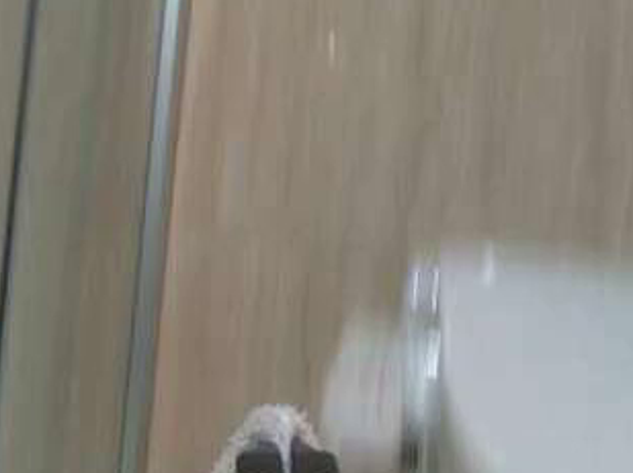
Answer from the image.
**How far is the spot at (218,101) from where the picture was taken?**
roughly 101.1 cm

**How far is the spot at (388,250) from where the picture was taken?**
roughly 96.9 cm

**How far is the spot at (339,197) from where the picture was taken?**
roughly 98.3 cm

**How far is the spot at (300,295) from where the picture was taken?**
roughly 97.4 cm

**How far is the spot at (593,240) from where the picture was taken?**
roughly 96.1 cm

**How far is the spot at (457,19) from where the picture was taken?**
roughly 99.0 cm

